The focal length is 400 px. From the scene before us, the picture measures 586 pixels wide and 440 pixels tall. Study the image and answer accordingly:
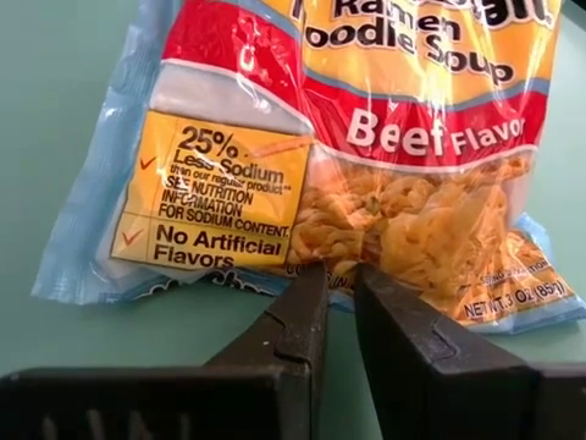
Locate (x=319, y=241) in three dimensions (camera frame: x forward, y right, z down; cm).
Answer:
(10.0, 0.7, 0.5)

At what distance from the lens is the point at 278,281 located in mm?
105

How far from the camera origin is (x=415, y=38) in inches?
4.14

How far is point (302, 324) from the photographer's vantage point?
0.07 metres

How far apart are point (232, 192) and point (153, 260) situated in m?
0.02

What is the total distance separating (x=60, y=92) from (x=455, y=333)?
0.15 m

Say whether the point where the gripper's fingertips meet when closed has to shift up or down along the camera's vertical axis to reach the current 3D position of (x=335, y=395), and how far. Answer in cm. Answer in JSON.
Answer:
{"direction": "down", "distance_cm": 2.5}

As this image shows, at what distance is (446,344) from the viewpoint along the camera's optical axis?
6.2 centimetres

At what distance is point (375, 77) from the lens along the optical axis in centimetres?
10.2

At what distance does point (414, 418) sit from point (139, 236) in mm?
70

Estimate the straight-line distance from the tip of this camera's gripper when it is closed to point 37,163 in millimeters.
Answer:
100

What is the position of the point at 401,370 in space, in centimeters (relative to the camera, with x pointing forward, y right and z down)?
(6.9, 1.9, 2.7)

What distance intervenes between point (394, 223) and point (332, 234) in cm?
1.6

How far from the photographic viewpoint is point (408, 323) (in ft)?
0.23

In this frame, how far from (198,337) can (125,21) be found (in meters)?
0.14

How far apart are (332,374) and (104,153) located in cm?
8.7

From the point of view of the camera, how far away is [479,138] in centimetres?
10.3

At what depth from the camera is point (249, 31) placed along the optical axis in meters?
0.10

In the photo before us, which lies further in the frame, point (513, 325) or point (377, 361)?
point (513, 325)

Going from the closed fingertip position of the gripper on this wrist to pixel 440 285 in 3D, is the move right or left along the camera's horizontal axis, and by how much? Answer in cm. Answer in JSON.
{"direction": "right", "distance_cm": 2.3}

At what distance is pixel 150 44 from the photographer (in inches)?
4.75

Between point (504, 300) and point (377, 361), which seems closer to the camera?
point (377, 361)

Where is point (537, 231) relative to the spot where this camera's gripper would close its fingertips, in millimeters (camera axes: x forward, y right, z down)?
(21, 67, -15)

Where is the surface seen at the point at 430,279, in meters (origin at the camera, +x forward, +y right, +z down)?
(0.101, 0.036, 0.015)

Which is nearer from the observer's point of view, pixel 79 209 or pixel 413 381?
pixel 413 381
